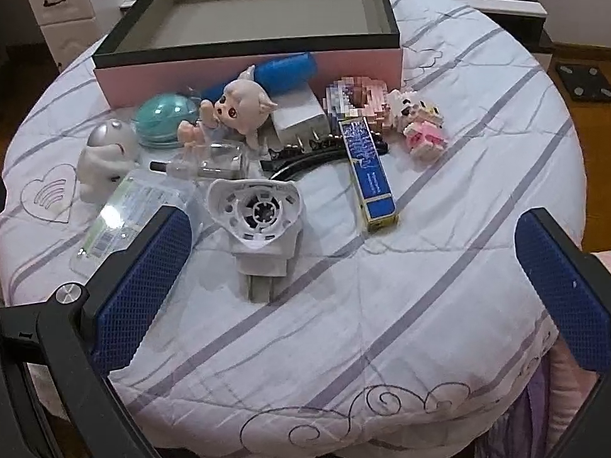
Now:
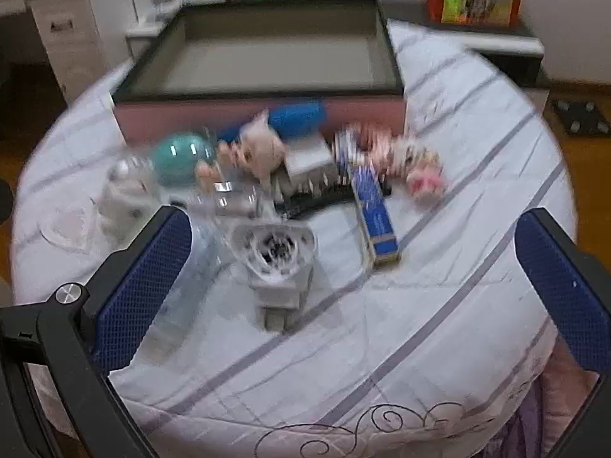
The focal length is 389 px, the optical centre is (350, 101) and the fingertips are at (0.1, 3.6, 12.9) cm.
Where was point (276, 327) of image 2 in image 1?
[262, 297]
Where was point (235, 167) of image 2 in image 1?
[219, 125]
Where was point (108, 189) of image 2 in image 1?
[85, 153]
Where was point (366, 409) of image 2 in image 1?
[360, 390]
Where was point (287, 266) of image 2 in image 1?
[272, 229]
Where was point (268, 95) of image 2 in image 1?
[255, 51]
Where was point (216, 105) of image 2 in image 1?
[200, 63]
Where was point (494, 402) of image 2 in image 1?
[503, 381]
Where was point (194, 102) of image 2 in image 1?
[178, 61]
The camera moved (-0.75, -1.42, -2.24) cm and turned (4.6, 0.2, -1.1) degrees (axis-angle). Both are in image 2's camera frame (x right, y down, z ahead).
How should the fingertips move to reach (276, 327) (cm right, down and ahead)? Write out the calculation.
In image 1: (262, 297)
Lens distortion: large, but it has little effect on this depth
With the camera's turn undone = (262, 297) rotated by (-4.6, -0.2, 1.1) degrees = (252, 336)
Shift in x = 252 - 276 = -24 px
Pixels from centre = 252 - 350 = -98 px
Depth = (focal length × move right - pixels from centre × move ahead) / shift = (389 × (-0.75) - (-98) × (-2.24)) / (-24) = (-291.75 - 219.52) / (-24) = -511.27 / (-24) = 21.3 cm
Right of the camera ≈ -4.7 cm
Down from the camera ≈ 14.3 cm
From the fingertips = (right, down, depth) - fingertips = (-4.7, 14.3, 21.3) - (0.1, 3.6, 12.9) = (-4.8, 10.7, 8.4) cm
Would closing now pinch that exact spot? no
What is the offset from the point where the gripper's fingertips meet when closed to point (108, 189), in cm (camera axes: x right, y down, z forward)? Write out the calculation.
In image 1: (85, 153)
Lens distortion: too large to triangulate
Depth ≈ 24.3 cm
Right of the camera ≈ -18.0 cm
Down from the camera ≈ 6.5 cm
From the fingertips = (right, down, depth) - fingertips = (-18.0, 6.5, 24.3) - (0.1, 3.6, 12.9) = (-18.1, 2.9, 11.4) cm
Would closing now pinch that exact spot? no
